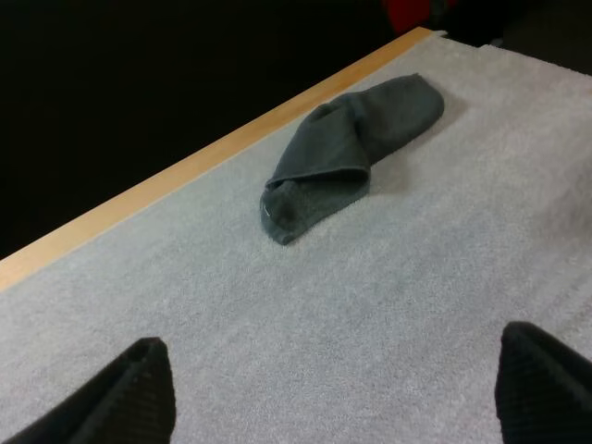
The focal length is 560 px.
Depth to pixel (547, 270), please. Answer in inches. 19.8 inches
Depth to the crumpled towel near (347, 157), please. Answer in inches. 24.3 inches
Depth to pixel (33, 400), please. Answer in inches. 20.1 inches
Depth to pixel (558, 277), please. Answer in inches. 19.5 inches
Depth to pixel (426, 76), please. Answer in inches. 31.2 inches
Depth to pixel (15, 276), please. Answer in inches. 25.2 inches
